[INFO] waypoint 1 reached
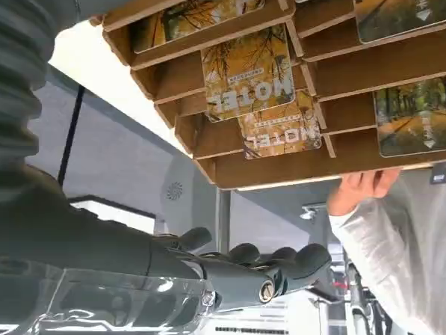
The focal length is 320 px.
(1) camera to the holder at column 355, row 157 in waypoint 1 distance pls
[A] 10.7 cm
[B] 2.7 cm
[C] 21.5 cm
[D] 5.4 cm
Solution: C
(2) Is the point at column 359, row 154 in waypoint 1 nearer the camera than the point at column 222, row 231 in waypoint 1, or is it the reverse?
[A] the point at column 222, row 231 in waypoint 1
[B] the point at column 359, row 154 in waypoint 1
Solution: B
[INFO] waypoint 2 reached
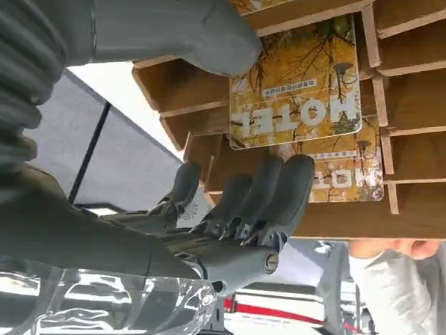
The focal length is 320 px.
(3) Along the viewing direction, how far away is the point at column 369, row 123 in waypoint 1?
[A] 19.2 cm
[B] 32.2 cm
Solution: A
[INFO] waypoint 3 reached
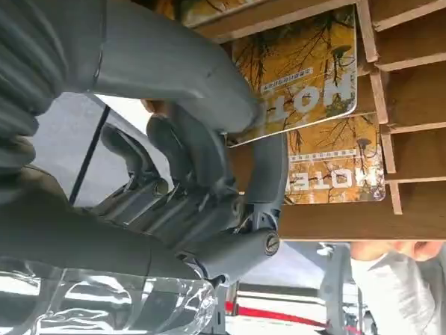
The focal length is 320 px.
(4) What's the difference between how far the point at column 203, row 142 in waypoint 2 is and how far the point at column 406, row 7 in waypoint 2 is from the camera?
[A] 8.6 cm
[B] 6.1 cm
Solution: A
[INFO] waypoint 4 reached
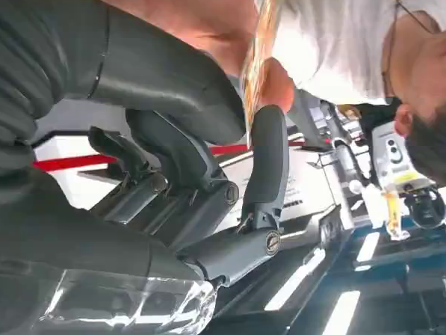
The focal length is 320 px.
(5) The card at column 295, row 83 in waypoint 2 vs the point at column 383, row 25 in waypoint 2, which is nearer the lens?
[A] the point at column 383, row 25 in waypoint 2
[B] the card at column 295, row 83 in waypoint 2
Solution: A
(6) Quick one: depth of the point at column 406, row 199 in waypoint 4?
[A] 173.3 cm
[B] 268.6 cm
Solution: A
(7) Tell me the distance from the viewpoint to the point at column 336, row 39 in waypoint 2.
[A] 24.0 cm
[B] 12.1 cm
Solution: B
